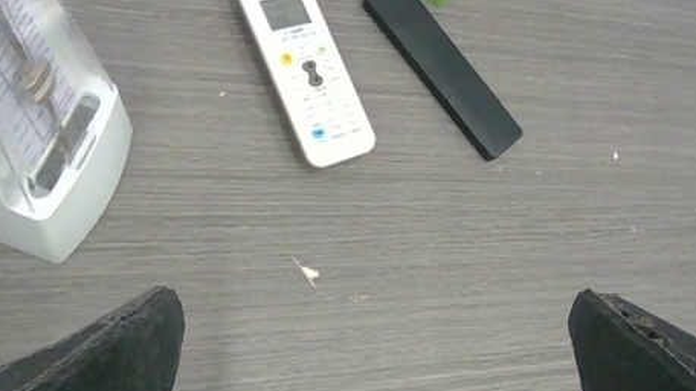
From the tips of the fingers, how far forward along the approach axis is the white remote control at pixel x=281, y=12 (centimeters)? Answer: Approximately 30 cm.
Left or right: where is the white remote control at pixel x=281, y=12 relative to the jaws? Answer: I'm going with left.
